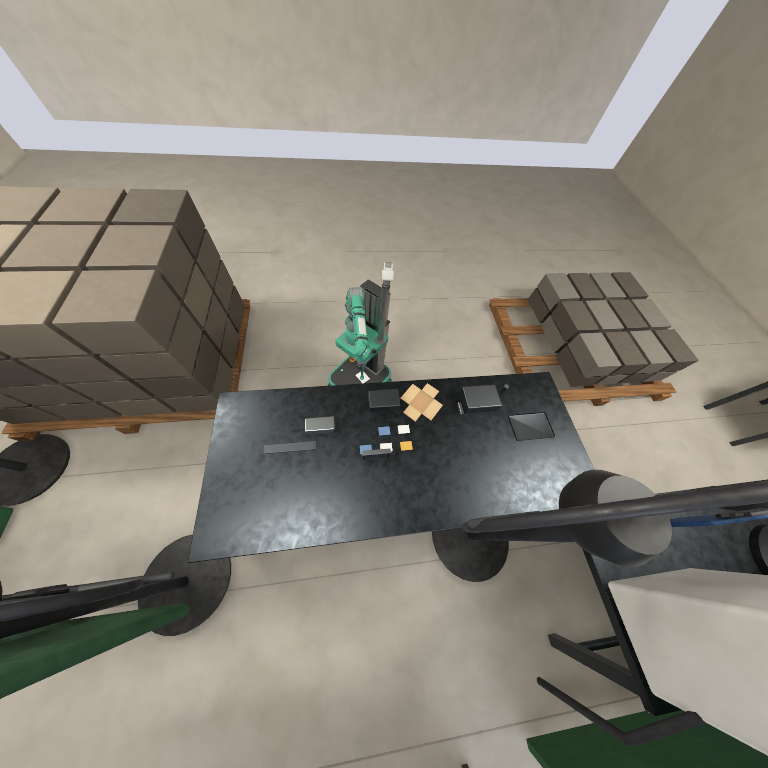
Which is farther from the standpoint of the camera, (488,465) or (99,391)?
(99,391)

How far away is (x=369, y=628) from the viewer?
2.094 meters

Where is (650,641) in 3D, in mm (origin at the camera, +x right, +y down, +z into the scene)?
(1262, 1220, 1317)

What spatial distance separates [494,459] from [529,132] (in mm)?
8219

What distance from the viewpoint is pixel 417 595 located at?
221.4 centimetres

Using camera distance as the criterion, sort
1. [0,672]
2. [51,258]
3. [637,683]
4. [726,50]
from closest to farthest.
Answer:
1. [0,672]
2. [637,683]
3. [51,258]
4. [726,50]

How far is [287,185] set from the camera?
4902 mm

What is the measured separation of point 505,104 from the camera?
5.959 meters

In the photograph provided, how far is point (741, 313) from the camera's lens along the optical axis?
4.165m

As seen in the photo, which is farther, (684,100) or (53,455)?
(684,100)

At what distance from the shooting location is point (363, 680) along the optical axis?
1956mm

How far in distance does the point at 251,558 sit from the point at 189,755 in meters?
1.052

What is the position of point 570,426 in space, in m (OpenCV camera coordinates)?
(1.403, 0.320, 2.091)

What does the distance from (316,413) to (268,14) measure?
7014 mm

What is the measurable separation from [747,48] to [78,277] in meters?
8.539

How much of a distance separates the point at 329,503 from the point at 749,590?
1914 mm

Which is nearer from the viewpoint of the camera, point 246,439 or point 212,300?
point 246,439

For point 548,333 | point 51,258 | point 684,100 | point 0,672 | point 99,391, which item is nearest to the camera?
point 0,672

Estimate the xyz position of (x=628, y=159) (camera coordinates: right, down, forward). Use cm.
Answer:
(502.5, -461.4, 571.4)

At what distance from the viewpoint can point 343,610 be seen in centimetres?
213.4

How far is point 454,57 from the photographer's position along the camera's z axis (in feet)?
17.310

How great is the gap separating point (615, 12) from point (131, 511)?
34.001 feet

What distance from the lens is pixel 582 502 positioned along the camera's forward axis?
102.5 centimetres
